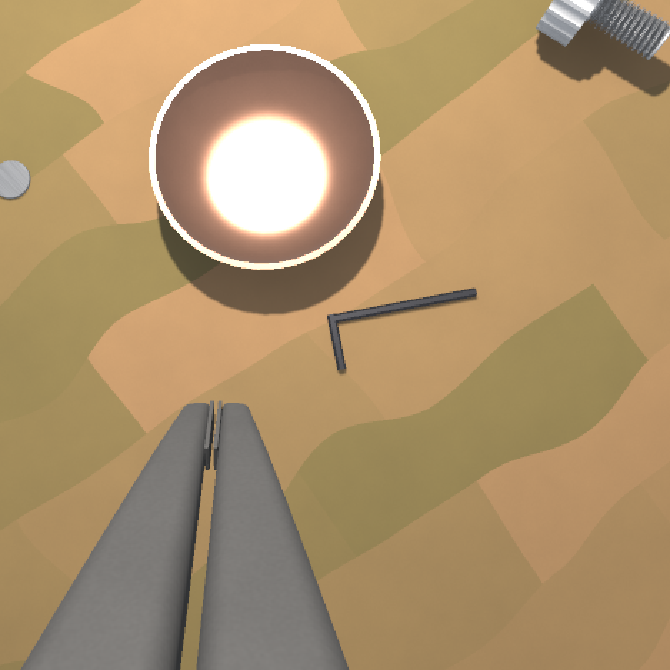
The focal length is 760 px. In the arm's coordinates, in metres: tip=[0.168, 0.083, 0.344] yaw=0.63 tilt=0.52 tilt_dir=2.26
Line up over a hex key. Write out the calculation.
Hex key: pixel (385, 310)
Going straight down, the gripper lands at: (261, 408)
Gap right in the picture ~ 0.065 m
Gap up in the picture ~ 0.050 m
Picture right, in the arm's axes = (cos(yaw), sin(yaw)) = (cos(0.63), sin(0.63)) = (0.808, 0.589)
Picture up, in the arm's axes = (-sin(yaw), cos(yaw)) = (-0.589, 0.808)
Move = gap right * picture right + gap up * picture up = 0.065 * (0.808, 0.589) + 0.050 * (-0.589, 0.808) = (0.023, 0.079) m
New position = tip + move = (0.168, 0.083) + (0.023, 0.079) = (0.191, 0.162) m
Distance to move = sqrt(0.023**2 + 0.079**2) = 0.082 m
Lined up before the move (within 0.02 m)? 0.082 >= 0.02, so no
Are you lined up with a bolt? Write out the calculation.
Bolt: pixel (607, 12)
Going straight down, the gripper lands at: (261, 408)
Gap right in the picture ~ 0.176 m
Gap up in the picture ~ 0.199 m
Picture right, in the arm's axes = (cos(yaw), sin(yaw)) = (cos(0.63), sin(0.63)) = (0.808, 0.589)
Picture up, in the arm's axes = (-sin(yaw), cos(yaw)) = (-0.589, 0.808)
Move = gap right * picture right + gap up * picture up = 0.176 * (0.808, 0.589) + 0.199 * (-0.589, 0.808) = (0.025, 0.264) m
New position = tip + move = (0.168, 0.083) + (0.025, 0.264) = (0.193, 0.347) m
Distance to move = sqrt(0.025**2 + 0.264**2) = 0.265 m
Lined up (within 0.02 m)? 0.265 >= 0.02, so no
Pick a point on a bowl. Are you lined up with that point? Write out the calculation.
Bowl: pixel (265, 156)
Going straight down, the gripper lands at: (261, 408)
Gap right in the picture ~ 0.002 m
Gap up in the picture ~ 0.135 m
Picture right, in the arm's axes = (cos(yaw), sin(yaw)) = (cos(0.63), sin(0.63)) = (0.808, 0.589)
Picture up, in the arm's axes = (-sin(yaw), cos(yaw)) = (-0.589, 0.808)
Move = gap right * picture right + gap up * picture up = 0.002 * (0.808, 0.589) + 0.135 * (-0.589, 0.808) = (-0.078, 0.110) m
New position = tip + move = (0.168, 0.083) + (-0.078, 0.110) = (0.090, 0.193) m
Distance to move = sqrt((-0.078)**2 + 0.110**2) = 0.135 m
Lined up (within 0.02 m)? 0.135 >= 0.02, so no
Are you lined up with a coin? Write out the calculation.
Coin: pixel (10, 179)
Going straight down, the gripper lands at: (261, 408)
Gap right in the picture ~ -0.138 m
Gap up in the picture ~ 0.125 m
Picture right, in the arm's axes = (cos(yaw), sin(yaw)) = (cos(0.63), sin(0.63)) = (0.808, 0.589)
Picture up, in the arm's axes = (-sin(yaw), cos(yaw)) = (-0.589, 0.808)
Move = gap right * picture right + gap up * picture up = -0.138 * (0.808, 0.589) + 0.125 * (-0.589, 0.808) = (-0.185, 0.020) m
New position = tip + move = (0.168, 0.083) + (-0.185, 0.020) = (-0.017, 0.103) m
Distance to move = sqrt((-0.185)**2 + 0.020**2) = 0.186 m
Lined up (within 0.02 m)? 0.186 >= 0.02, so no
